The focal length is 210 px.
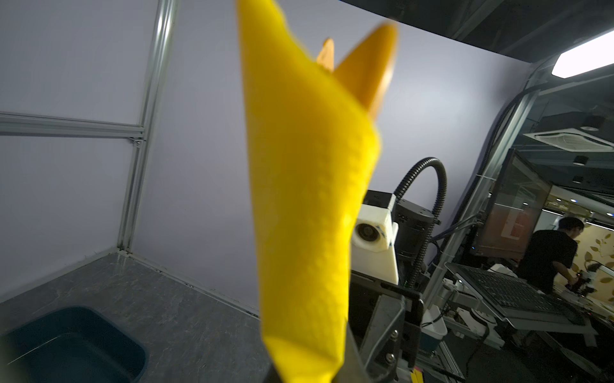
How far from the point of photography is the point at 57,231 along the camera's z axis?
1.912ft

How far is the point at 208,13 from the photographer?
644 millimetres

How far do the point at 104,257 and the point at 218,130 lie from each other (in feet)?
1.766

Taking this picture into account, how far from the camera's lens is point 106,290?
0.601 metres

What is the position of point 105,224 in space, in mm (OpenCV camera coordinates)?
(-680, 111, 714)

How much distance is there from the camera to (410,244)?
255mm

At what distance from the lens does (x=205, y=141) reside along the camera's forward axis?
0.703 meters

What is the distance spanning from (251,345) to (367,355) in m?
0.588

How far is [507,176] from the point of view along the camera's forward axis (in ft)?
1.560

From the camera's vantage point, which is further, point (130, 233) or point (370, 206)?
point (130, 233)

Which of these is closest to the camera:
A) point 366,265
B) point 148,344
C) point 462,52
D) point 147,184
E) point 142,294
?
point 366,265

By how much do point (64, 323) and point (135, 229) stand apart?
0.370m

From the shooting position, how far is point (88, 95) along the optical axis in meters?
0.543

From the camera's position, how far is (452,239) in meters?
0.619

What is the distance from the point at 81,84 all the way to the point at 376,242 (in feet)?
2.468

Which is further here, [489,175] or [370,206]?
[489,175]

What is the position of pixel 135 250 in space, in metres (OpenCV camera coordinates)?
(-0.653, 0.216, 0.800)
